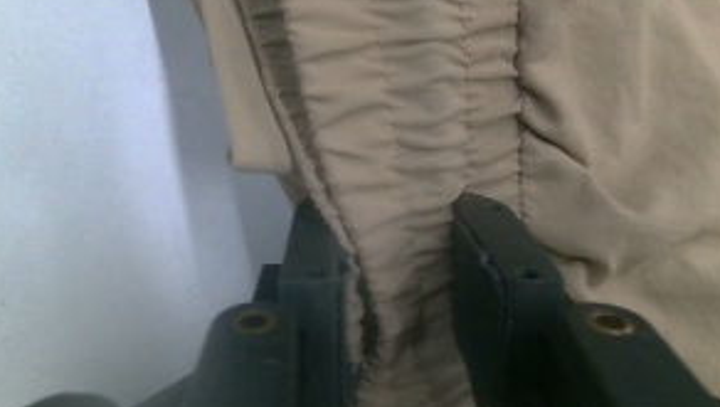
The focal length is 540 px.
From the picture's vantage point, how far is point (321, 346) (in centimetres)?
6.9

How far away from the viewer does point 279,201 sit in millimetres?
96

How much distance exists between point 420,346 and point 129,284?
0.178 feet

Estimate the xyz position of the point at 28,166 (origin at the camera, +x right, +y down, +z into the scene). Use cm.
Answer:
(-6.1, -0.7, 9.7)

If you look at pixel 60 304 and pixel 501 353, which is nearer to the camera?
pixel 501 353

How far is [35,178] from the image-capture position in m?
0.10

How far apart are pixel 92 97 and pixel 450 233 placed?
7.4 centimetres

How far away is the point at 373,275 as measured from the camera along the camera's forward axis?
3.49 inches

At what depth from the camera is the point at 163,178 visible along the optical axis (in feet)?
0.34

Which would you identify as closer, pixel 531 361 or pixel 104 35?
pixel 531 361

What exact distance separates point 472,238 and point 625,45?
0.06 metres

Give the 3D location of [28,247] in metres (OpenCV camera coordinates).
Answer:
(-0.059, 0.008, 0.094)

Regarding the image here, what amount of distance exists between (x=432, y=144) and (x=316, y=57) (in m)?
0.03

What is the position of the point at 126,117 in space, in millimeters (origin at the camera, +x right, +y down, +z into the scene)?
(-46, -17, 105)

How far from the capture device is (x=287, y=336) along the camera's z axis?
64mm

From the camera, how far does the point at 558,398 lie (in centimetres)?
6.6

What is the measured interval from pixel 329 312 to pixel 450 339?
0.03 metres

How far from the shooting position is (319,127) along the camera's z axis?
0.09 meters

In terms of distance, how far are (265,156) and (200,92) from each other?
35mm

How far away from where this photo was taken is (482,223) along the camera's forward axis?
0.285 feet

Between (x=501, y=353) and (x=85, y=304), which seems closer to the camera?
(x=501, y=353)
